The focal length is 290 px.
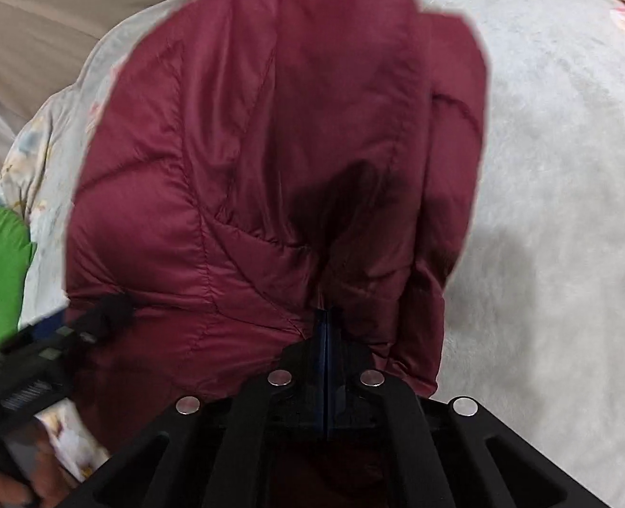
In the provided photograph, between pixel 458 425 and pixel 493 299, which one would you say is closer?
pixel 458 425

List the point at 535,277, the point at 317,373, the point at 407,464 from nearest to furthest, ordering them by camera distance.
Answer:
the point at 407,464, the point at 317,373, the point at 535,277

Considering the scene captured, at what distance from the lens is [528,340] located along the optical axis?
12.3 cm

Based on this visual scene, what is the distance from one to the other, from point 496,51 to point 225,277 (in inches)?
9.78

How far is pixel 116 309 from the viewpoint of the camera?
0.13 metres

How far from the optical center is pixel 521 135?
139mm

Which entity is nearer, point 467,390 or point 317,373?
point 317,373

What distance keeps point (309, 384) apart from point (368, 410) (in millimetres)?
18

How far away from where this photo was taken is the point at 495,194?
0.14 meters

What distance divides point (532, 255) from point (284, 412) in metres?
0.15

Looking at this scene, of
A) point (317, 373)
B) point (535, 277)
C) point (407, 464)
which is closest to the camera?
point (407, 464)

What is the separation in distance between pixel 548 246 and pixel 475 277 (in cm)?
5.0

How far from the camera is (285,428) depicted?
2.54 inches

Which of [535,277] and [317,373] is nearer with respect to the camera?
[317,373]

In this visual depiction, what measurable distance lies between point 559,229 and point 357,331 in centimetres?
13.4

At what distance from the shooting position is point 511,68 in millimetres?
148

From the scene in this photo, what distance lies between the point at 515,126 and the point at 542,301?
0.11 m

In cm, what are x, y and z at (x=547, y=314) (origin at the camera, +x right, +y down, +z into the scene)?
(12.7, 3.4, 12.2)

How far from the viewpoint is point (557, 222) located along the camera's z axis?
128 millimetres

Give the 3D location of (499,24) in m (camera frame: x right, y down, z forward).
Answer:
(0.161, -0.205, 0.161)

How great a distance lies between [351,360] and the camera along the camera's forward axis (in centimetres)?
8.8

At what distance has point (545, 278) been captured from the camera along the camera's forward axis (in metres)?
0.13

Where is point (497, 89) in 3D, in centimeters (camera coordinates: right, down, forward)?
(12.1, -11.0, 14.6)
